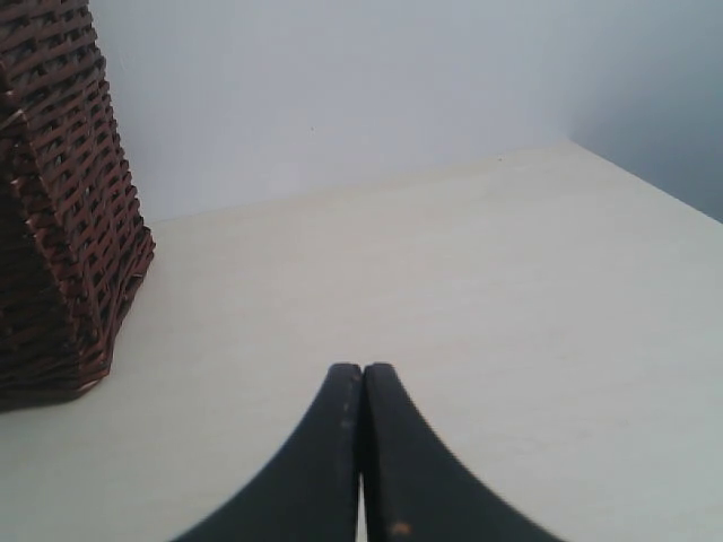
> Is the basket located at (x=55, y=203) located at the right of the gripper, in this picture? True or false?
False
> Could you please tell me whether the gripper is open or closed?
The gripper looks closed, with its two fingers almost touching.
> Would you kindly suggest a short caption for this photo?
Dark woven basket on a pale tabletop
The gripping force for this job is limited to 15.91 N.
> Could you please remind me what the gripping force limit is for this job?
15.91 N
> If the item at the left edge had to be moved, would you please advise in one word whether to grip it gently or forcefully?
Gently
> What is the forward (approach-axis) distance from the jaw tips to the basket located at (x=55, y=203)? A rough figure will do. Tell me briefly.
Approximately 10 in.
